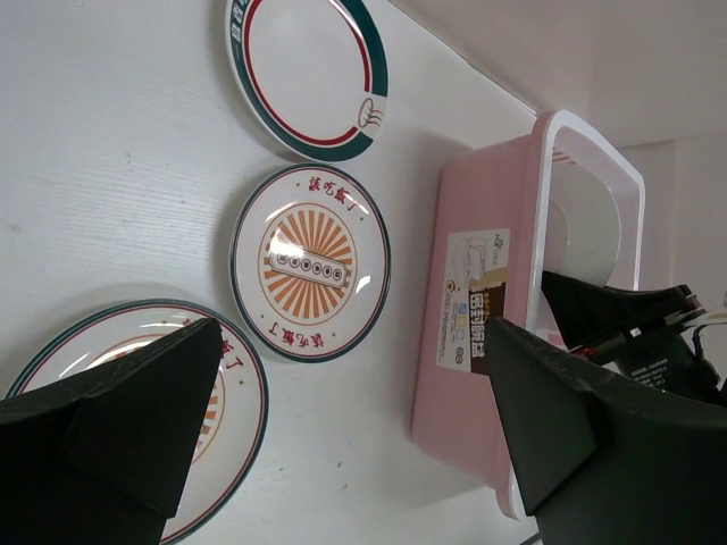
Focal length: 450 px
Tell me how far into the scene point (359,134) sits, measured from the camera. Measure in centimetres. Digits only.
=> 43.6
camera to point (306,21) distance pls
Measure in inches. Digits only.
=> 15.5
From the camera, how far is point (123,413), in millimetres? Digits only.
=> 92
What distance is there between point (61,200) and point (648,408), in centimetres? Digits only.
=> 32.2
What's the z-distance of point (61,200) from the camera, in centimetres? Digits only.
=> 27.7
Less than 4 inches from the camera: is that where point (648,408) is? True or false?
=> True
